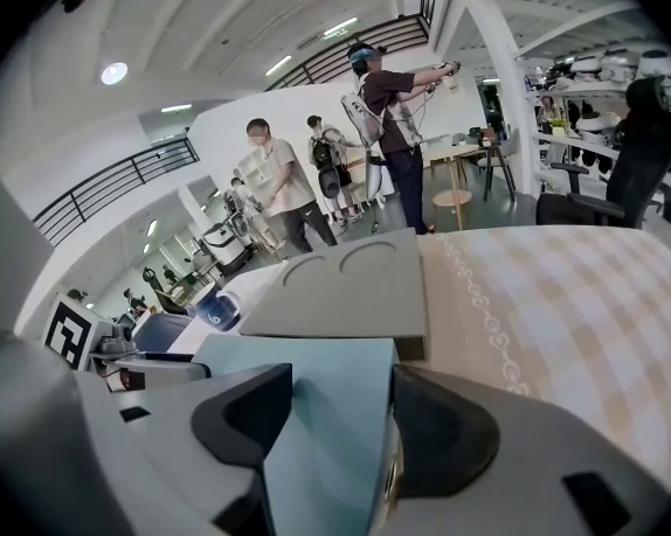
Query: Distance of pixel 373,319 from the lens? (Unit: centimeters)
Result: 14 centimeters
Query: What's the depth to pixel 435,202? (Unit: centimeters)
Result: 150 centimeters
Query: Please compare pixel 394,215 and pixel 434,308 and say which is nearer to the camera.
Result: Pixel 434,308
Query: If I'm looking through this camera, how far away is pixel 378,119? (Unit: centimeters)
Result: 103 centimeters
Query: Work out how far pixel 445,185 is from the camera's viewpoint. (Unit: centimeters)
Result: 251 centimeters
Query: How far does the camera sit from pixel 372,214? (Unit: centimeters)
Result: 272 centimeters
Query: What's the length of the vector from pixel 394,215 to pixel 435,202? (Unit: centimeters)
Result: 85 centimeters
